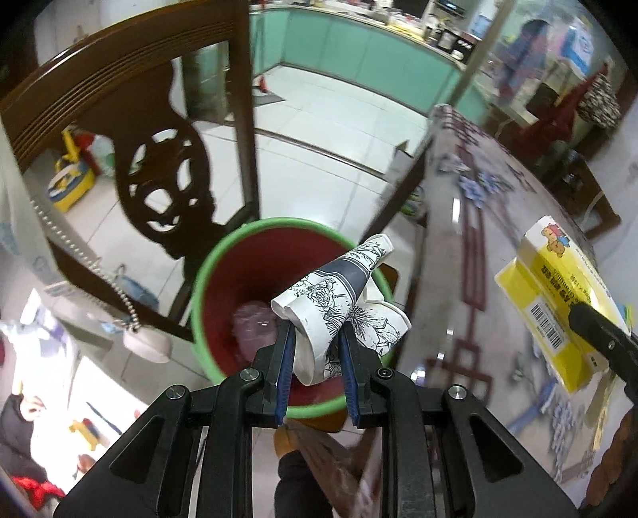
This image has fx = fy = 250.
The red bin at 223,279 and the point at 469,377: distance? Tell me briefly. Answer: About 32.1 centimeters.
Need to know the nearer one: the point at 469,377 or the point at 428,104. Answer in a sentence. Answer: That's the point at 469,377.
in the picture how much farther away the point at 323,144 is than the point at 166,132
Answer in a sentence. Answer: The gap is 118.1 centimeters.
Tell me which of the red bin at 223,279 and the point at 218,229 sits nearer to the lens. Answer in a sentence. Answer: The closer one is the red bin at 223,279.
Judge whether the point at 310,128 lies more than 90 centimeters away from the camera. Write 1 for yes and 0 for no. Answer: 1
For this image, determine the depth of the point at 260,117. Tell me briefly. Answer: Around 145.9 centimeters.
